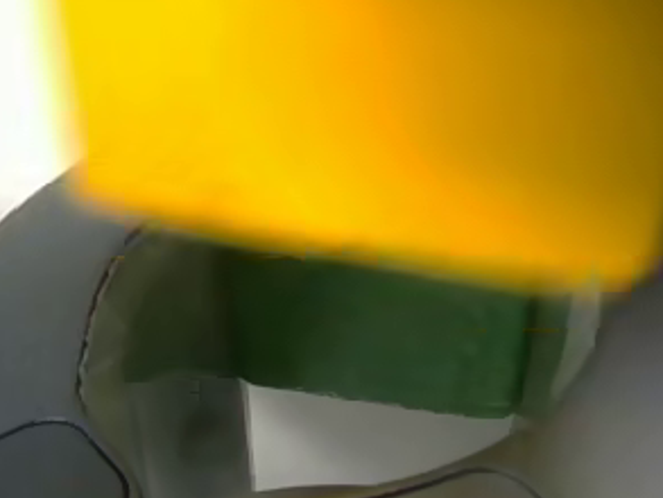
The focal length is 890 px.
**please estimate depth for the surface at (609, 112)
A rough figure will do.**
about 5 centimetres

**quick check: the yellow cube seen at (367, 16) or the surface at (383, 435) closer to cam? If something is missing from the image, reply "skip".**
the yellow cube seen at (367, 16)

